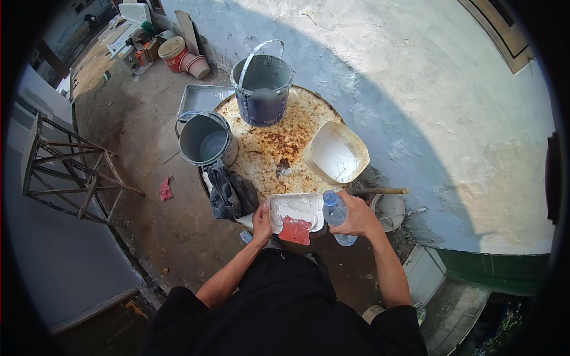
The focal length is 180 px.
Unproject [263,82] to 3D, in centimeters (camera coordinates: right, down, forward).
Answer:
(-7.2, -35.6, 60.7)

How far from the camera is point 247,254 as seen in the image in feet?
1.52

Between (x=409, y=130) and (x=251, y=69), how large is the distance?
80.3 centimetres

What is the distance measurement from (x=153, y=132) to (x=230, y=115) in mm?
1480

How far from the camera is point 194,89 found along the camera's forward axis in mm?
1058

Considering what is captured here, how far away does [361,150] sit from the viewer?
1.764ft

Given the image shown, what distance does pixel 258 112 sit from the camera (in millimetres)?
534

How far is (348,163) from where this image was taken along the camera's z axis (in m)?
0.64

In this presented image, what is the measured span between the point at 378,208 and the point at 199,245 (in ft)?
5.36

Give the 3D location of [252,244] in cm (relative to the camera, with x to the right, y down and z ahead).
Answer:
(-8.4, 18.2, 47.5)

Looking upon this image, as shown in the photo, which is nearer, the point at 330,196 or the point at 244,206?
the point at 330,196

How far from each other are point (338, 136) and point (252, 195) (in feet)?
1.11

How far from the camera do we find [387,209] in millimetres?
1367

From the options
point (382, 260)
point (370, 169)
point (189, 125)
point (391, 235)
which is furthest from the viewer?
point (391, 235)

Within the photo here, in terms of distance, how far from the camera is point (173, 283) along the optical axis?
1.29 meters

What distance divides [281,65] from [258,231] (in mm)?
515

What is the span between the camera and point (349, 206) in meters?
0.39

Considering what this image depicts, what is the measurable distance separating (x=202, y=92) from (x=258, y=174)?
2.859ft

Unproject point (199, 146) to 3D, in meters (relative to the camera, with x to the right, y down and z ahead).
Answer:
(-0.298, -0.115, 0.594)

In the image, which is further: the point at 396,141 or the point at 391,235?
the point at 391,235

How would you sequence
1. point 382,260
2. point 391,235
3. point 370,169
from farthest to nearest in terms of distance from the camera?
point 391,235
point 370,169
point 382,260

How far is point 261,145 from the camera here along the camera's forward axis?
619 millimetres

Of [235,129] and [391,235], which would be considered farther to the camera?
[391,235]
